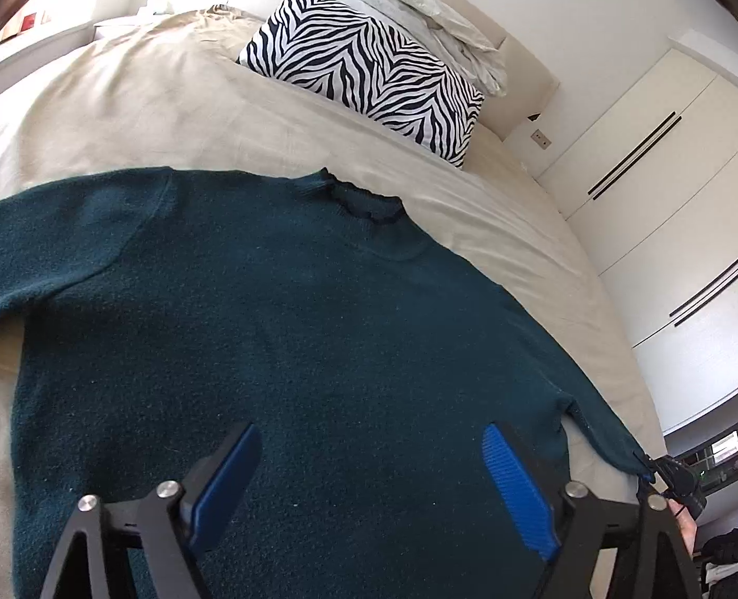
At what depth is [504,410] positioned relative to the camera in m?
0.287

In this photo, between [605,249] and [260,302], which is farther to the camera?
[605,249]

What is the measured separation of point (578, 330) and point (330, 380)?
58.3cm

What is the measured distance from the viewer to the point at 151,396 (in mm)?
139

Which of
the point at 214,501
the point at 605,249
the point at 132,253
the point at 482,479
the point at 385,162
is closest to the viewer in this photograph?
the point at 214,501

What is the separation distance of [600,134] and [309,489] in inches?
99.20

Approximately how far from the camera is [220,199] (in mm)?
250

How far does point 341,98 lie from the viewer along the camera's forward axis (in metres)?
0.626

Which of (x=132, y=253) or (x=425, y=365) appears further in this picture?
(x=425, y=365)

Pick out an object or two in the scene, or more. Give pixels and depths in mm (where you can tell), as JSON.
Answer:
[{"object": "bed", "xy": [137, 105]}, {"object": "dark green sweater", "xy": [278, 340], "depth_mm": 205}, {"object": "zebra pillow", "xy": [372, 69], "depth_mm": 601}]

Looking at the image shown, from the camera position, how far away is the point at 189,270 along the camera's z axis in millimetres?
197

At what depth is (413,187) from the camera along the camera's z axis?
49.5 centimetres

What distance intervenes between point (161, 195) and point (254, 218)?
0.284ft

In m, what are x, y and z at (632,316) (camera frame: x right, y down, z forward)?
(1.459, 0.049, 1.329)

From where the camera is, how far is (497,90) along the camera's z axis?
80.0 cm

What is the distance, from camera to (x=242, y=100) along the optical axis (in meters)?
0.405

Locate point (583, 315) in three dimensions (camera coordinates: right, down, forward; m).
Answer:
(0.501, 0.026, 0.627)

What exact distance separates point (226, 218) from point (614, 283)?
1.978m
